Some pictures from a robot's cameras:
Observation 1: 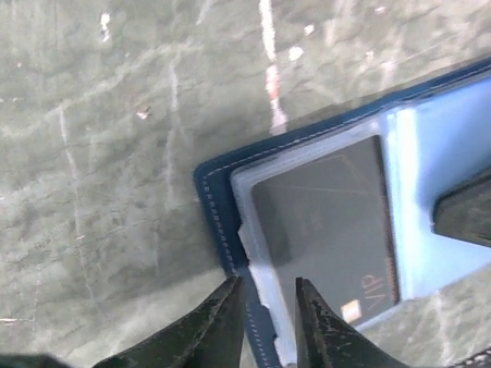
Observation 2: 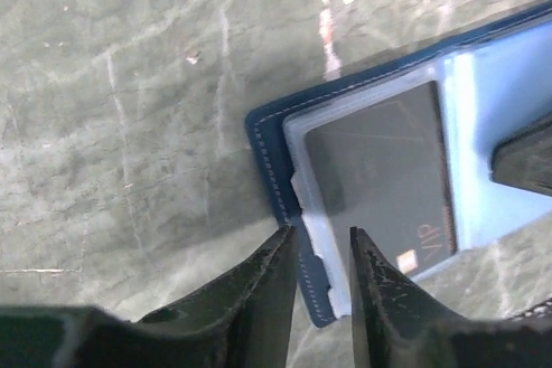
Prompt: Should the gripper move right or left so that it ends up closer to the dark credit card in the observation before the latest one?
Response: right

